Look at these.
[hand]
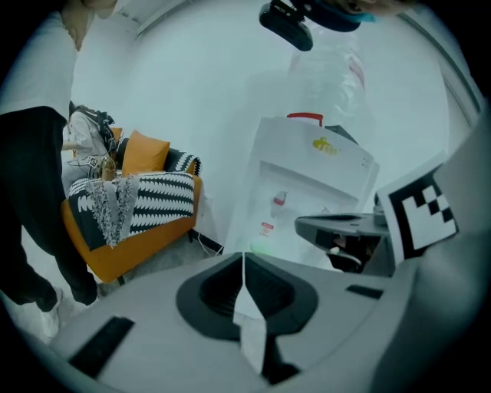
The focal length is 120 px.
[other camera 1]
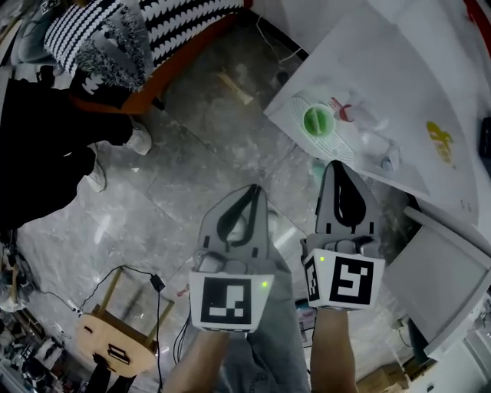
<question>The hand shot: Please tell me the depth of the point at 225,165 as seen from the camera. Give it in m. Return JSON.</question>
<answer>{"estimate_m": 0.625}</answer>
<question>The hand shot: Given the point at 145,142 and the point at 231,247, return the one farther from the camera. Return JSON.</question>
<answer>{"estimate": "point at 145,142"}</answer>
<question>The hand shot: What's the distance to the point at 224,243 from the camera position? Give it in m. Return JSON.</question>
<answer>{"estimate_m": 0.784}</answer>
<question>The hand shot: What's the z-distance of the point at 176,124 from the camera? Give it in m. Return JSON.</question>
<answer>{"estimate_m": 0.671}</answer>
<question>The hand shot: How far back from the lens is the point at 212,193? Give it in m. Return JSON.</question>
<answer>{"estimate_m": 0.699}</answer>
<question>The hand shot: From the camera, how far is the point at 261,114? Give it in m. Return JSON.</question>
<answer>{"estimate_m": 0.494}</answer>
